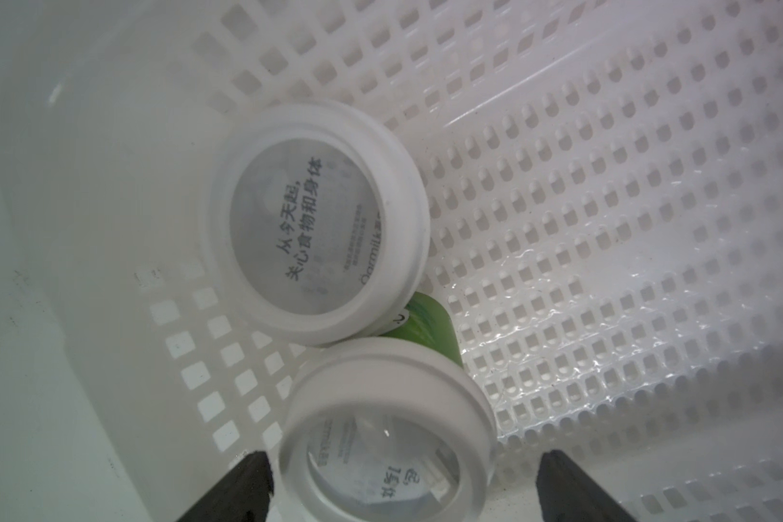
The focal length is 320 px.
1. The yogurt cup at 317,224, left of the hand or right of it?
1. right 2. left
2
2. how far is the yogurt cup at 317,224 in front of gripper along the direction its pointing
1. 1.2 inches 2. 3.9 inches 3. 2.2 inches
1
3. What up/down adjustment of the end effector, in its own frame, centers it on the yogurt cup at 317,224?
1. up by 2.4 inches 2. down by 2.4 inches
1
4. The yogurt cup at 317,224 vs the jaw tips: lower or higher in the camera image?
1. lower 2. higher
2
